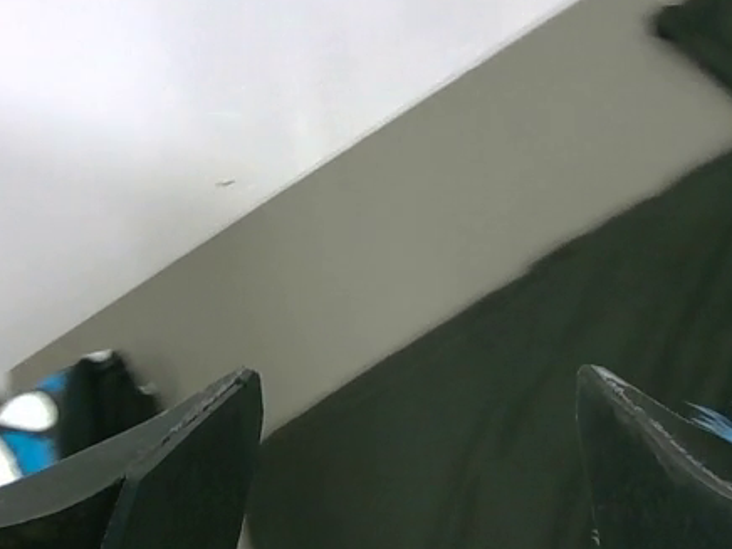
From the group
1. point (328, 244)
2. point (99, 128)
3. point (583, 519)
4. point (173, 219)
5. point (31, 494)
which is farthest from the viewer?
point (173, 219)

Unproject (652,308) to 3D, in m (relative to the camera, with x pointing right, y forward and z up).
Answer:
(0.159, 0.353, -0.019)

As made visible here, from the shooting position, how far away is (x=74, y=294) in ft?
1.866

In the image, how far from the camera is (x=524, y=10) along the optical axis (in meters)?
0.467

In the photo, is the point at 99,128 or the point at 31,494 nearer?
the point at 31,494

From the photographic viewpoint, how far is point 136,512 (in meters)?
0.087

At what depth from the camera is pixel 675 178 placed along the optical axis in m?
0.379

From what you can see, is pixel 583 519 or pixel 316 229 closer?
pixel 583 519

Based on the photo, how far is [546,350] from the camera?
1.231ft

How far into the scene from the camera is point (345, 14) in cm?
43.3

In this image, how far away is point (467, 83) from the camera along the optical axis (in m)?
0.489

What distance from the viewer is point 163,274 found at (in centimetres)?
57.1

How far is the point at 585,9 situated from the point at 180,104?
11.44 inches

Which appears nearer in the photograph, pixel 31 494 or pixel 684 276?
pixel 31 494

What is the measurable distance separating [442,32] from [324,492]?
32.1 centimetres

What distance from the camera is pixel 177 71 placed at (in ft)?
1.419

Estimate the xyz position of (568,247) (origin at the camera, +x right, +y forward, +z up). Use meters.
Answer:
(0.123, 0.393, 0.016)

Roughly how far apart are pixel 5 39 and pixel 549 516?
1.317 ft

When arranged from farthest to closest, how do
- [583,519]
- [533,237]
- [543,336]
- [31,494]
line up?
[533,237], [543,336], [583,519], [31,494]

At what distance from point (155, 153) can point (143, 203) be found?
5.1 centimetres

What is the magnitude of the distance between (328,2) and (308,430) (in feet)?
0.902

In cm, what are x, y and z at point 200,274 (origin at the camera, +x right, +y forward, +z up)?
(-13.5, 54.9, 0.0)

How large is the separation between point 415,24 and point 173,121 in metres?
0.179
